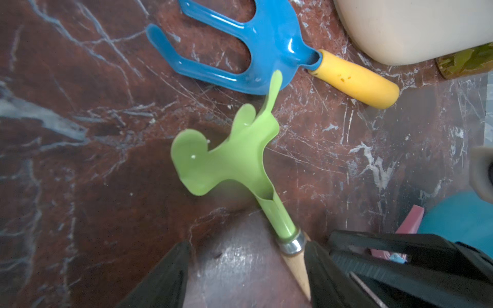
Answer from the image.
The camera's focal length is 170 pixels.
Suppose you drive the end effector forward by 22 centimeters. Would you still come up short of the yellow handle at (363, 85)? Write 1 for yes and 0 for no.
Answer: 0
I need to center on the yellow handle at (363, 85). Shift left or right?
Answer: Right
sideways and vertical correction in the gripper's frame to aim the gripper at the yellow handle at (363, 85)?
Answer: Right by 10.2 centimeters / up by 7.0 centimeters
